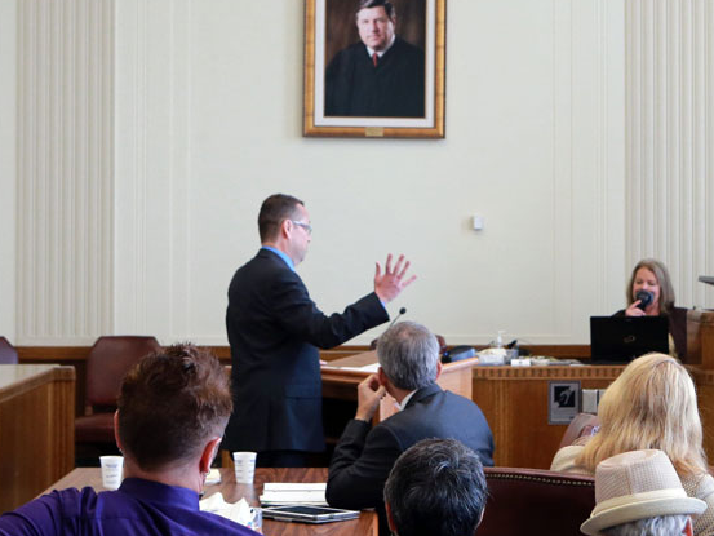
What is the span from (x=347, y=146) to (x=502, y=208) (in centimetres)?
110

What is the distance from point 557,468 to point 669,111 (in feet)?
18.0

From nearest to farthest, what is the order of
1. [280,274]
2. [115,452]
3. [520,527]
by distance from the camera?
1. [520,527]
2. [280,274]
3. [115,452]

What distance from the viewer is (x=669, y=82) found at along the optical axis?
8559 mm

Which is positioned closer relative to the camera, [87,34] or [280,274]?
[280,274]

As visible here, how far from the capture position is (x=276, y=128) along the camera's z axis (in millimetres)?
8655

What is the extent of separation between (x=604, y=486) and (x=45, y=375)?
4.49m

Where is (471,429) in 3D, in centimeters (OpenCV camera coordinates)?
(34, 48, 391)

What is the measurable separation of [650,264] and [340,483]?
4.42 metres

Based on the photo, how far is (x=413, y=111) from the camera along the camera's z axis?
8603 millimetres

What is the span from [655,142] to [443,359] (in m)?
2.93

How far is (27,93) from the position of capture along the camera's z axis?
8.67 meters

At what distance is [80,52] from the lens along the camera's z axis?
28.3ft

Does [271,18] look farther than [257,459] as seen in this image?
Yes

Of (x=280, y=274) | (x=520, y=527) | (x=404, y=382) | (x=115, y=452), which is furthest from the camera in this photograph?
(x=115, y=452)

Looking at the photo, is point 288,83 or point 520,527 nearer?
point 520,527

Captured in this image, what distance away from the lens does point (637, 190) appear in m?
8.59

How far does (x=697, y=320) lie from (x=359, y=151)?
2924 millimetres

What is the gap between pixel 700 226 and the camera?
8.53m

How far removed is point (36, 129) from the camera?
8663mm

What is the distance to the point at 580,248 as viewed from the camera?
339 inches

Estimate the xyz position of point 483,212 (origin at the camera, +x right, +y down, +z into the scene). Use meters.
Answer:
(0.84, -0.37, 8.65)

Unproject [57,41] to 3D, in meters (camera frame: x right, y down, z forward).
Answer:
(-1.96, -1.48, 8.65)
